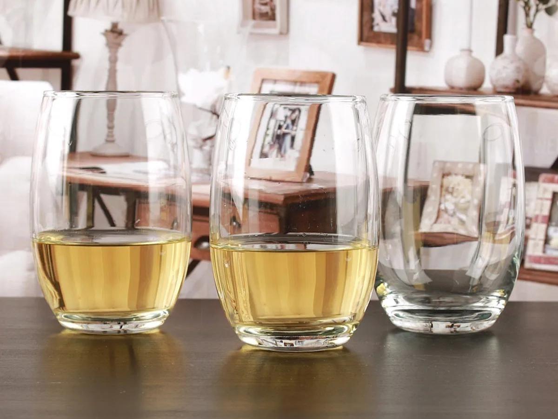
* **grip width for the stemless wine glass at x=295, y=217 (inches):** 3.0
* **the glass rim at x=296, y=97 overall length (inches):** 2.5
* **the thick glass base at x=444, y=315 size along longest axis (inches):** 2.3
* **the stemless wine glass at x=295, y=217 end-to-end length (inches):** 4.6
